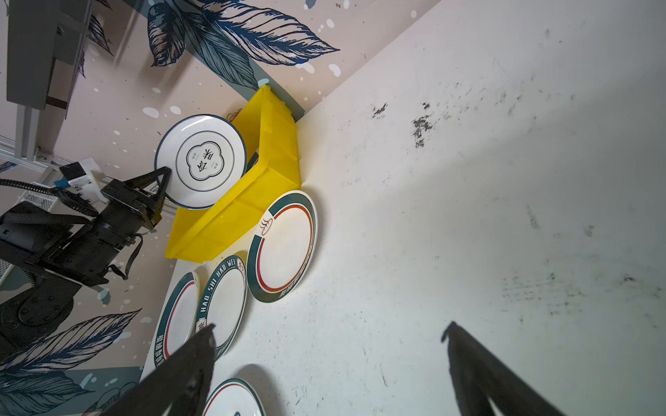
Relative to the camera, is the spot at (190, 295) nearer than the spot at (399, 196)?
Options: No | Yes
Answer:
No
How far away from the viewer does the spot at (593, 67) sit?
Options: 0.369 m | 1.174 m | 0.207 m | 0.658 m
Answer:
0.207 m
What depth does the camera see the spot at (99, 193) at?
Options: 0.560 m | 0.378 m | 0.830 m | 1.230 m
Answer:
0.378 m
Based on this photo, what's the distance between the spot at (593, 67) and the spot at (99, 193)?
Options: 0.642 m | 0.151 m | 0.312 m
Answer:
0.642 m
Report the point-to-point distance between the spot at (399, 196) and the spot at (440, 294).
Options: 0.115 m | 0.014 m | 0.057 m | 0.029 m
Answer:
0.115 m
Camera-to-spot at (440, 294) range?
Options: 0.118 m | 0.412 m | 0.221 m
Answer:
0.221 m
